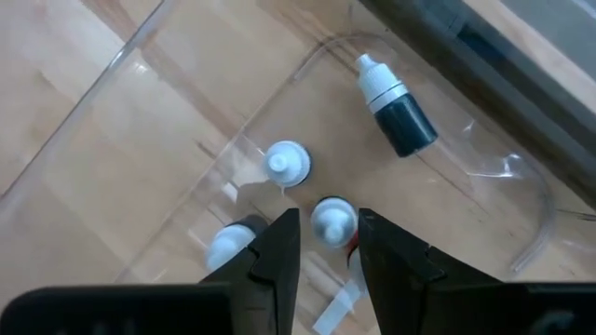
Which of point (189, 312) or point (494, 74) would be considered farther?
point (494, 74)

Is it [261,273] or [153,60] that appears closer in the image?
[261,273]

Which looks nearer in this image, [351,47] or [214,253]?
[214,253]

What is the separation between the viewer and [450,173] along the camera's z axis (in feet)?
0.482

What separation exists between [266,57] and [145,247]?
0.120 meters

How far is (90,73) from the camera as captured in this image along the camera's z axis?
0.527 ft

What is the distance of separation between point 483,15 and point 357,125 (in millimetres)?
78

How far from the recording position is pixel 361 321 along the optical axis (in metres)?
0.152

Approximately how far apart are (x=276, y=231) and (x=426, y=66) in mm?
114

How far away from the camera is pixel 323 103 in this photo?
0.151 metres

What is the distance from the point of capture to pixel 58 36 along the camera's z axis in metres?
0.162

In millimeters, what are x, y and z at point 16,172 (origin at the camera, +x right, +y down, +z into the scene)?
(-158, 2, 166)

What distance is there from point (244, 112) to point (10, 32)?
138 mm

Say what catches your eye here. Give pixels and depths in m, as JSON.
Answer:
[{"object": "bin", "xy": [140, 111], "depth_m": 0.159}, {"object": "bottle", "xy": [332, 221], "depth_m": 0.103}]

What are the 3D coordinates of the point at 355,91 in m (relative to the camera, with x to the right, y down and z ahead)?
(0.027, -0.038, 0.149)

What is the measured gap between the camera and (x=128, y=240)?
0.531ft

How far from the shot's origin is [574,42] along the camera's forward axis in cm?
14.0

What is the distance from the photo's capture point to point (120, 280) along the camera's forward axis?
0.163 m
